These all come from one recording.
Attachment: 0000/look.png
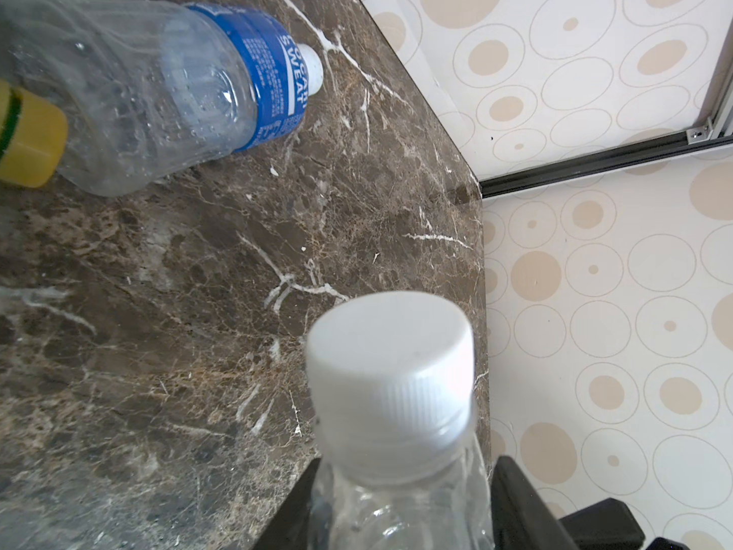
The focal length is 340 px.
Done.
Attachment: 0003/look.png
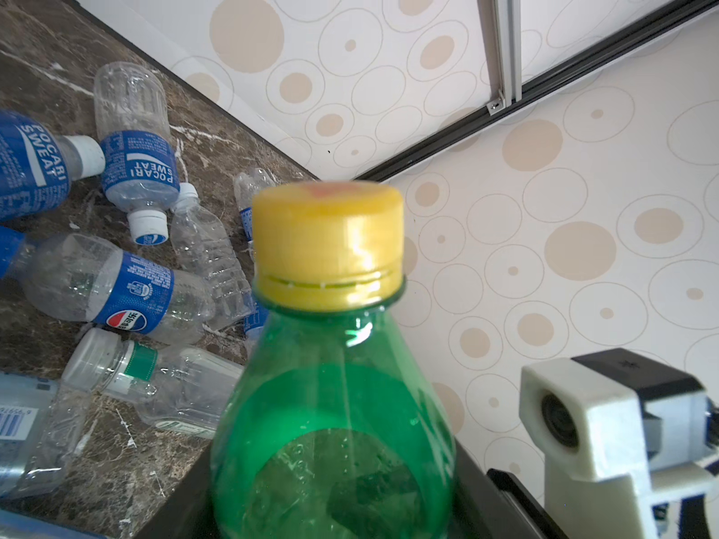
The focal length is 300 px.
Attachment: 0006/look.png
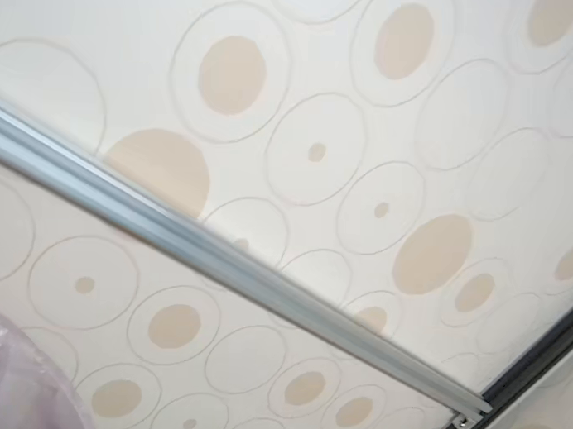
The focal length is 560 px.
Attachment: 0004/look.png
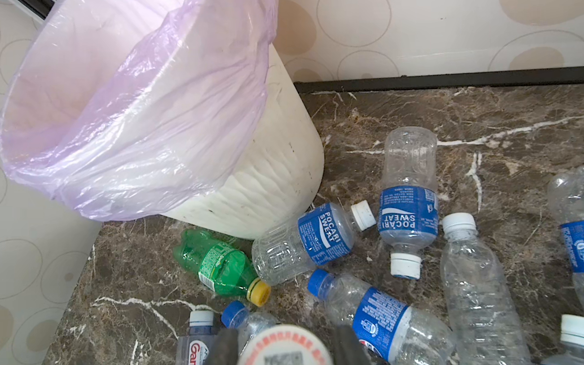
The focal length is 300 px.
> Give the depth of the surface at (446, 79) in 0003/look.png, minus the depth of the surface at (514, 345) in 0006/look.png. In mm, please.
-257 millimetres.
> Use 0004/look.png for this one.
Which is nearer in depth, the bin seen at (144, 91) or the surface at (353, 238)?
The bin seen at (144, 91).
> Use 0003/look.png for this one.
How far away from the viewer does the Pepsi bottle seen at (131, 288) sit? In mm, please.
213 millimetres.
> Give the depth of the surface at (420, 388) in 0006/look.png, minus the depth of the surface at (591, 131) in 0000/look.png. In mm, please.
165 millimetres.
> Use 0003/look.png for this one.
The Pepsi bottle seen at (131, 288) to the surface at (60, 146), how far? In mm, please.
108 millimetres.
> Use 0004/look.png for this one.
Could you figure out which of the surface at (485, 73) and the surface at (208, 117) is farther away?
The surface at (485, 73).
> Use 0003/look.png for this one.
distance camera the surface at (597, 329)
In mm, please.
575 millimetres.
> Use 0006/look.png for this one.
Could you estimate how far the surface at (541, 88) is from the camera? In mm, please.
624 millimetres.
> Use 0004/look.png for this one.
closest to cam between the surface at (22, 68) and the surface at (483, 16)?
The surface at (22, 68).
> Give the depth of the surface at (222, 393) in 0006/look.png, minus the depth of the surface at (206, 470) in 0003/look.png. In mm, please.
596 millimetres.
